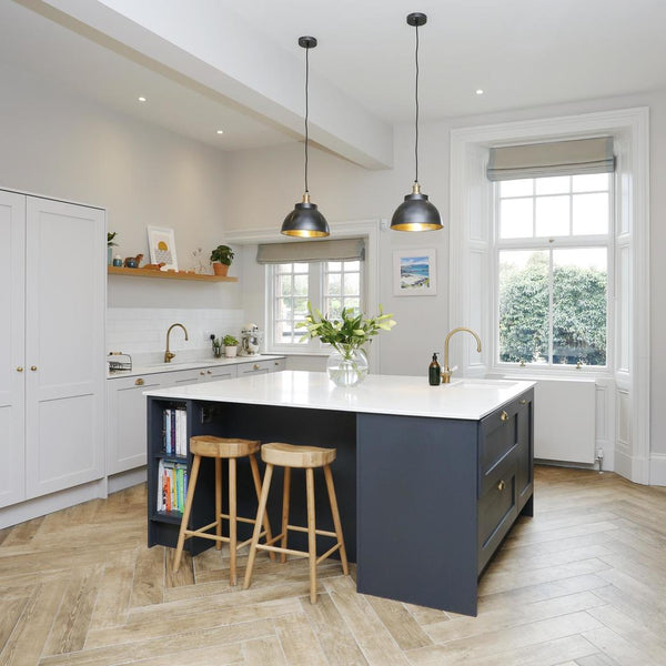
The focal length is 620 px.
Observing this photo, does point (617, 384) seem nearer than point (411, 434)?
No

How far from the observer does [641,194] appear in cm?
485

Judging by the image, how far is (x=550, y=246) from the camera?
5574 mm

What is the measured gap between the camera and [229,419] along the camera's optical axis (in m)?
3.57

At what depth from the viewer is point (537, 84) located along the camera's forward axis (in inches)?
184

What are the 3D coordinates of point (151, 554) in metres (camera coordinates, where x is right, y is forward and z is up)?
(-0.99, 3.37, -1.20)

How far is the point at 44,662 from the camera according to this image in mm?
2322

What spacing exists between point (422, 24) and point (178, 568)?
3.35 metres

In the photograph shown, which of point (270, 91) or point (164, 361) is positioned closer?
point (270, 91)

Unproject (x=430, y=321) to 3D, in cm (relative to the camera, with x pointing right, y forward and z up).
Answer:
(87, 556, 10)

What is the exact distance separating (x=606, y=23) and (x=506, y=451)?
8.61ft

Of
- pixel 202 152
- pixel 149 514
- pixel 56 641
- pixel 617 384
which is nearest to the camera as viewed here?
pixel 56 641

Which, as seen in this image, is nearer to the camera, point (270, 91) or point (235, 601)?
point (235, 601)

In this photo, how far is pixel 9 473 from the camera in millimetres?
3771

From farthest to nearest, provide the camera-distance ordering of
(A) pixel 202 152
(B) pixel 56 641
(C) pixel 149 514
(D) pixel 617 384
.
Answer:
(A) pixel 202 152 → (D) pixel 617 384 → (C) pixel 149 514 → (B) pixel 56 641

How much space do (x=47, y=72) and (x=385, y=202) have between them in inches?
116

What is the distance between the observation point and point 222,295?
6.66 m

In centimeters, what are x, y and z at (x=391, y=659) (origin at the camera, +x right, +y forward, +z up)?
(22, 234, -123)

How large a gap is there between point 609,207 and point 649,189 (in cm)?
54

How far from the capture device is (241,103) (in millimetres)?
4027

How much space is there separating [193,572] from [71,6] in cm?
270

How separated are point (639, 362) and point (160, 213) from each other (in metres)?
4.33

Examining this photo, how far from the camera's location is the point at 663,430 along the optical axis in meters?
4.85
